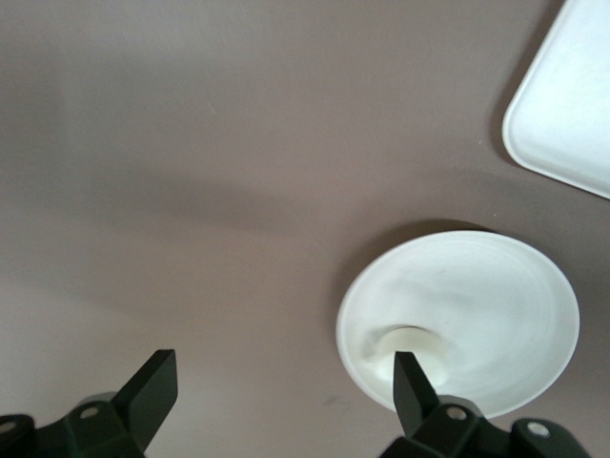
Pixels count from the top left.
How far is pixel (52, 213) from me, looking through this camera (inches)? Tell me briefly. Roughly 14.1 inches.
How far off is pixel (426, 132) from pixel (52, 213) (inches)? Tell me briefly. approx 13.9 inches
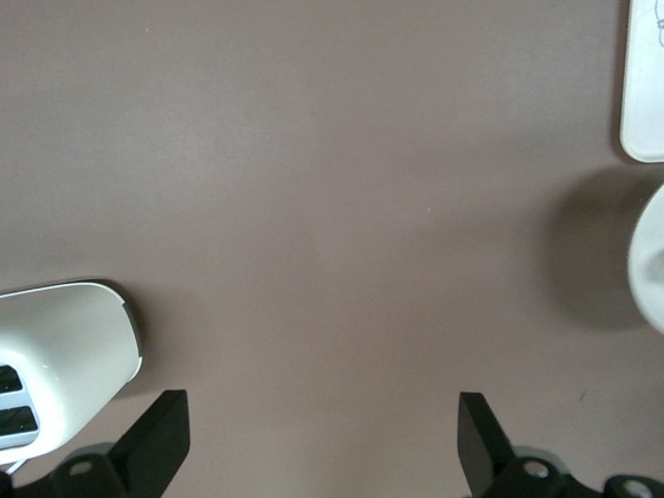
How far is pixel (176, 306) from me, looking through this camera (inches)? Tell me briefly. Roughly 22.3 inches.
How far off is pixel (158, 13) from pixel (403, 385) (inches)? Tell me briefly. approx 20.1 inches
